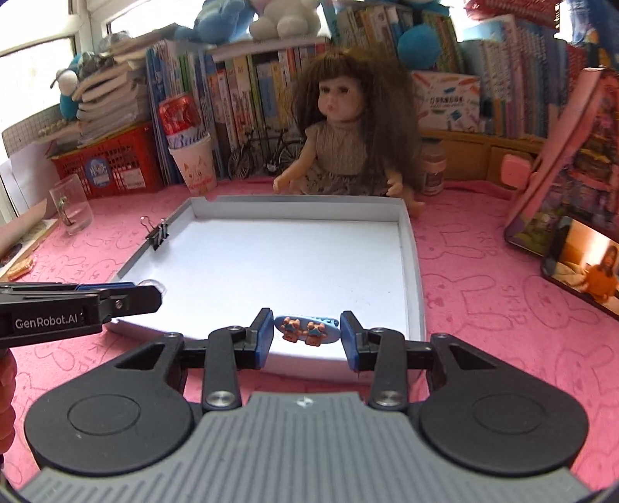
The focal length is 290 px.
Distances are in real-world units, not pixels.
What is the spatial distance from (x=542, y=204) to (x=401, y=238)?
18.6 centimetres

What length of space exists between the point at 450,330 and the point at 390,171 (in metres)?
0.234

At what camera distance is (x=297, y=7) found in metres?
0.388

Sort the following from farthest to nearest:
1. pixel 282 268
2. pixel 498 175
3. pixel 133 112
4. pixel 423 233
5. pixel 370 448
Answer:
pixel 133 112 → pixel 498 175 → pixel 423 233 → pixel 282 268 → pixel 370 448

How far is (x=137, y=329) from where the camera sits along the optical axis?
0.215 meters

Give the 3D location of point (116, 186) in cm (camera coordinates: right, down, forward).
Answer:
(-44.8, -14.3, 56.5)

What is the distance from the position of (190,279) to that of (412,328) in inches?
9.26

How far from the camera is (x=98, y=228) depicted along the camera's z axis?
444 mm

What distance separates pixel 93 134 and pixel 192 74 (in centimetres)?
27.0

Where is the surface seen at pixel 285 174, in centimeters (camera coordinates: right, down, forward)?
(-2.9, -10.2, 40.1)

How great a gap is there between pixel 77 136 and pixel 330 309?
68.0cm

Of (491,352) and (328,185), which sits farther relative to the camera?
(328,185)

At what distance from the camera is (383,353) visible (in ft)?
0.258

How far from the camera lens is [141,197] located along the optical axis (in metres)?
0.535

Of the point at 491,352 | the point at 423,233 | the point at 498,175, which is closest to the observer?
the point at 491,352

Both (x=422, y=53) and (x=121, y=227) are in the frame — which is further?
(x=121, y=227)

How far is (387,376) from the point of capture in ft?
0.217

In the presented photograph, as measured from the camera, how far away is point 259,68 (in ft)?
1.483

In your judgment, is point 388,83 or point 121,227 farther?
point 121,227

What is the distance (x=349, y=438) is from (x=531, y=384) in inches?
1.91

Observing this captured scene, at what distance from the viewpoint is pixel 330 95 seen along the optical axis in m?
0.346

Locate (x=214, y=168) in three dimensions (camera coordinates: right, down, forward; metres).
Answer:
(-0.171, -0.146, 0.505)

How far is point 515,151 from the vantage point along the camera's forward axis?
37.9cm
